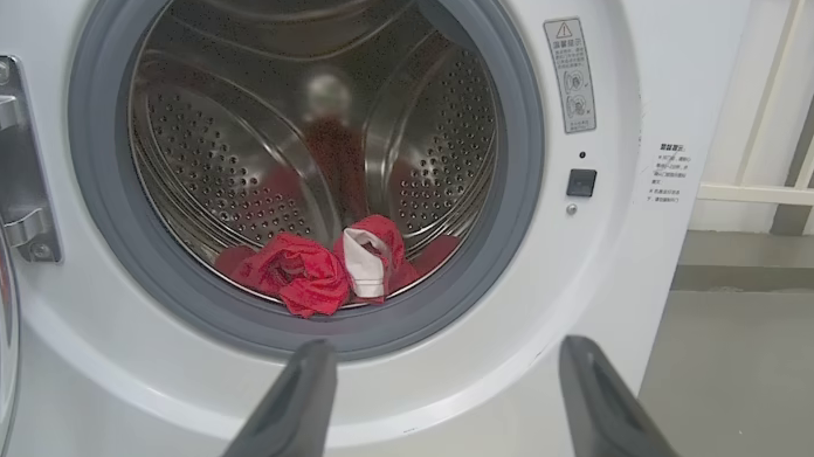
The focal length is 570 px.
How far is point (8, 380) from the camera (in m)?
0.28
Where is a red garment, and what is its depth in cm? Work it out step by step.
Location: (291, 271)
Endpoints: (273, 294), (305, 238)
Span in the image = √((305 − 273)² + (294 − 238)²) = 64 px
Real span ≈ 6.4 cm
Distance from the camera = focal length × real span ÷ span in the image = 570 × 6.4 ÷ 64 = 57.0 cm
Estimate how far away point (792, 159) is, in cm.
169.1
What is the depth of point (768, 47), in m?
1.47
